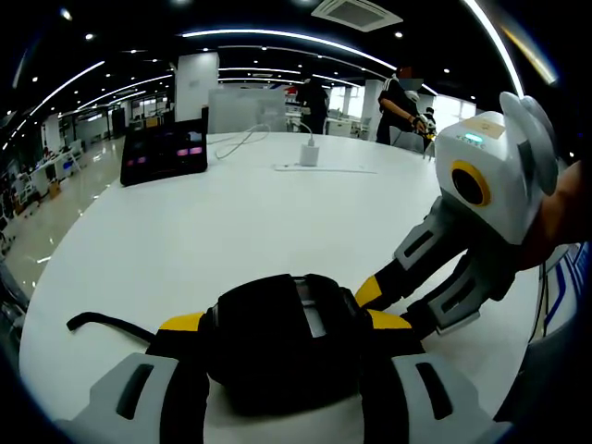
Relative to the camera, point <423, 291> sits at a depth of 18.5 cm.
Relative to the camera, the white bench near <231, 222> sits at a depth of 26.4 cm.
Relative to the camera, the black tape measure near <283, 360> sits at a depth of 6.4 cm.
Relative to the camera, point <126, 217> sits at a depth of 24.7 cm.
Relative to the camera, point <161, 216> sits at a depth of 26.0 cm.
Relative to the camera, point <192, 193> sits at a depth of 32.7 cm.
